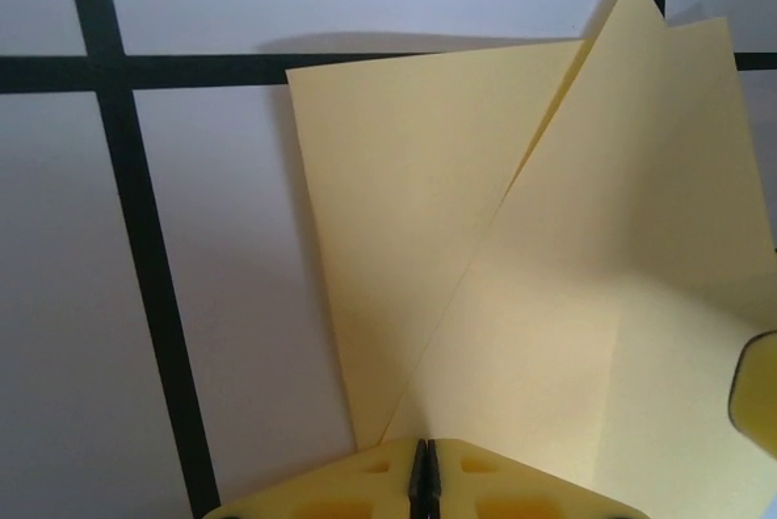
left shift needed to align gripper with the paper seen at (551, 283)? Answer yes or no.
No

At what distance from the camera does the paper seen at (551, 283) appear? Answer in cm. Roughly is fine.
10 cm

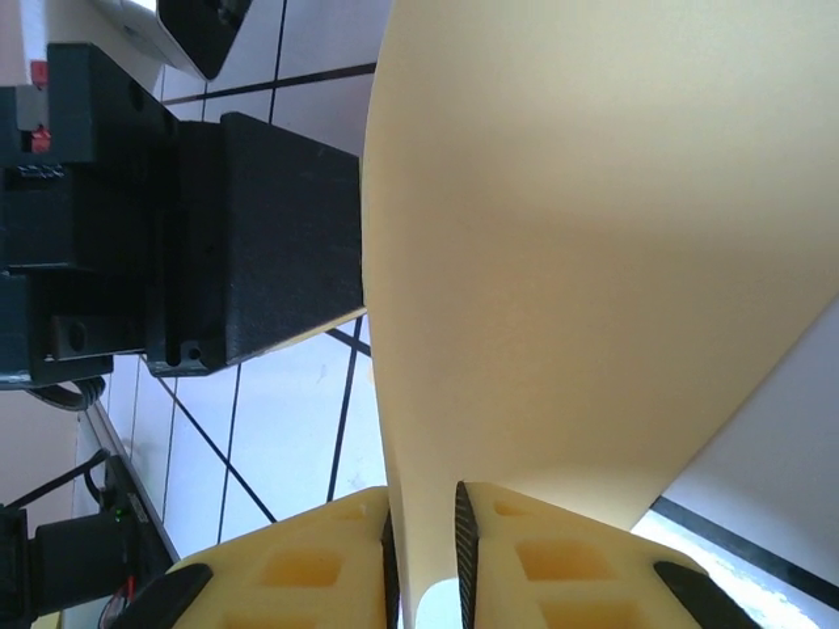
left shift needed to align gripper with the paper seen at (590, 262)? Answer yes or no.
No

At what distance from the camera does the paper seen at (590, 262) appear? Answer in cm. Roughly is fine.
12 cm

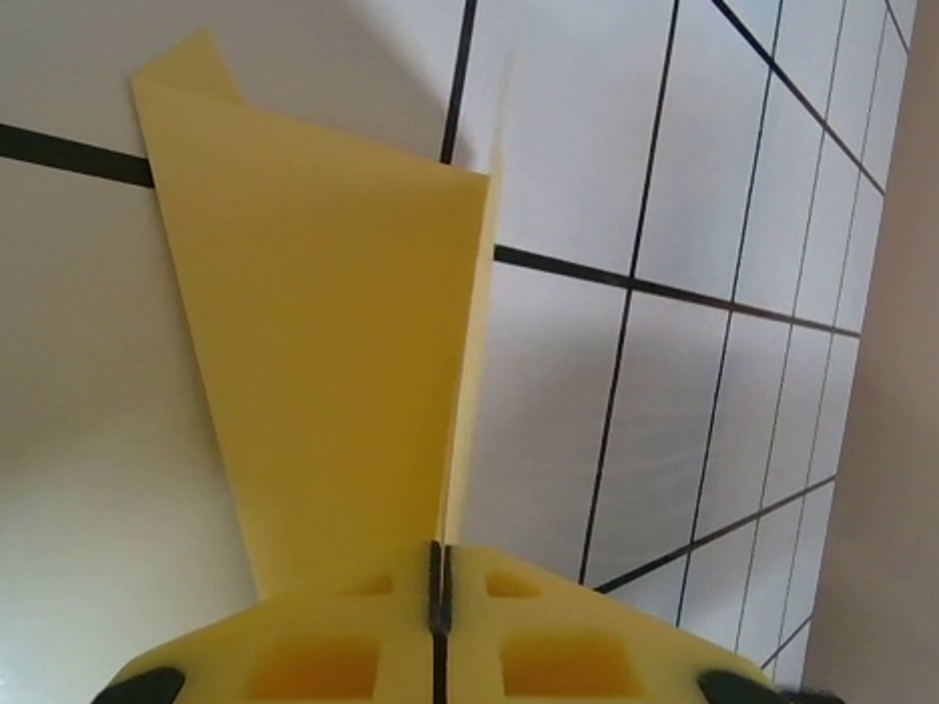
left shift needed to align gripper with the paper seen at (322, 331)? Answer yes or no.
Yes

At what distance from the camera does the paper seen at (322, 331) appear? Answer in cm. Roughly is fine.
14 cm

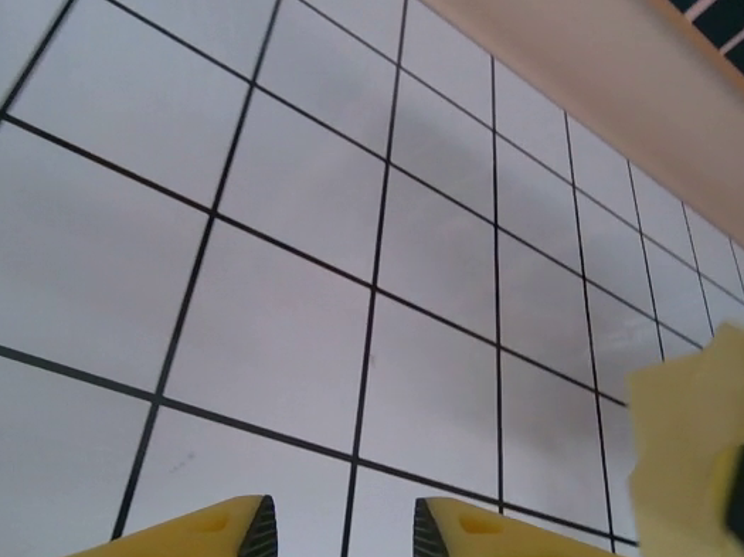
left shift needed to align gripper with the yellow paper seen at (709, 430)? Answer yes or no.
No

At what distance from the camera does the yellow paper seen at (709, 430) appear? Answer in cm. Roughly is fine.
23 cm

